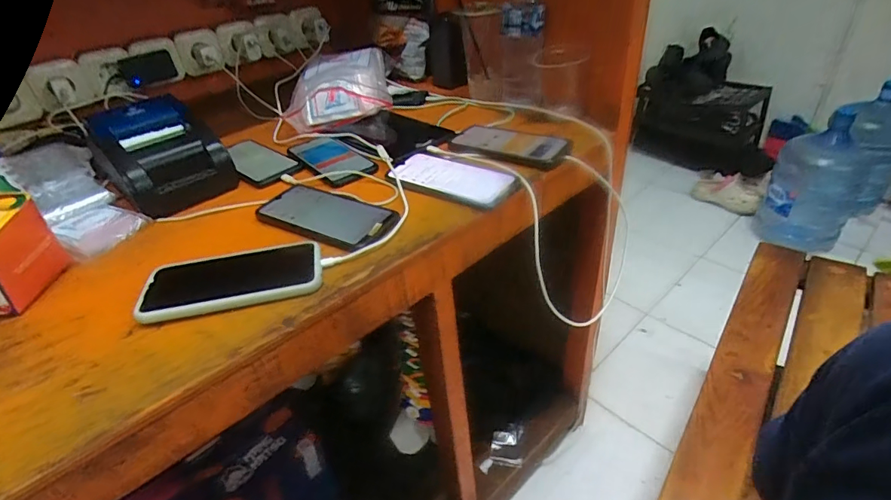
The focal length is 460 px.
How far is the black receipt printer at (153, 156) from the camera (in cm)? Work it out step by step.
Edge pixels: (104, 175), (212, 130)
True size across the line of sight ~ 16.1 cm
Size in the image = sqrt((212 - 104)**2 + (175 - 130)**2) = 117 px
Distance from the camera = focal length * true size / size in the image = 460 * 16.1 / 117 = 63.3 cm
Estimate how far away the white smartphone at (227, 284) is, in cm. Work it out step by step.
Edge pixels: (137, 299), (322, 265)
True size across the line of sight ~ 19.1 cm
Size in the image = sqrt((322 - 137)**2 + (299 - 265)**2) = 188 px
Distance from the camera = focal length * true size / size in the image = 460 * 19.1 / 188 = 46.7 cm
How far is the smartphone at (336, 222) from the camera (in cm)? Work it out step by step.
Edge pixels: (269, 201), (385, 234)
True size across the line of sight ~ 14.7 cm
Size in the image = sqrt((385 - 269)**2 + (234 - 201)**2) = 121 px
Distance from the camera = focal length * true size / size in the image = 460 * 14.7 / 121 = 55.9 cm
